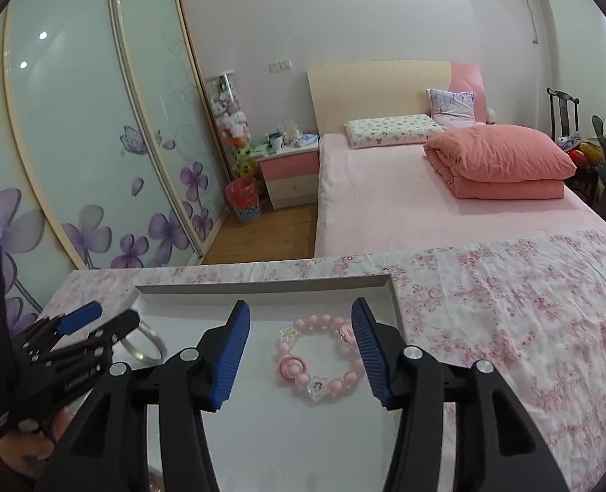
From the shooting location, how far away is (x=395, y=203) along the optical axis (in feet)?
3.140

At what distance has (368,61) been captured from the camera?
5.051ft

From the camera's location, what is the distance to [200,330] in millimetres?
260

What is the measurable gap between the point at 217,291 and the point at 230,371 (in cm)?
20.5

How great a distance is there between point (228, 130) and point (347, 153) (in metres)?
0.975

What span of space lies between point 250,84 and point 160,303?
6.623 ft

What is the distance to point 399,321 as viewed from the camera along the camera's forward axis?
0.631ft

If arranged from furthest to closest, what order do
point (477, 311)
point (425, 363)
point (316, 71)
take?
point (316, 71) → point (477, 311) → point (425, 363)

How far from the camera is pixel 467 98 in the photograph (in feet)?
4.720

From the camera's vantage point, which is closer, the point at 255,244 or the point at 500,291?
the point at 500,291

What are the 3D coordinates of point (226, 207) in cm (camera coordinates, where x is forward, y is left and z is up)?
(213.5, 67.0, 33.9)

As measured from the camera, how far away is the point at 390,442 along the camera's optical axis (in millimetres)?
136

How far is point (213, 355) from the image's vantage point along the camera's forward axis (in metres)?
0.078

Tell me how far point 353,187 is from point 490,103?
1820 millimetres

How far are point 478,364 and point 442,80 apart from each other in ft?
7.276

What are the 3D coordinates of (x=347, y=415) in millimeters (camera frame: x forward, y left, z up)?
(163, -35, -132)

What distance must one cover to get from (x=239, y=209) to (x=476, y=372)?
6.412ft

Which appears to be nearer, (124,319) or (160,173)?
(124,319)

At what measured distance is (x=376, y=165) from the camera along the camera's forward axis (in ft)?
4.154

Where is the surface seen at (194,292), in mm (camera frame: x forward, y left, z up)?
(281, 130, -56)

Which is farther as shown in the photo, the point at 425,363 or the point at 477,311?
the point at 477,311

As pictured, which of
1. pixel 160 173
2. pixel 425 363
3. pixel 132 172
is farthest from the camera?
pixel 160 173

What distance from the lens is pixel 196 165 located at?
1706mm
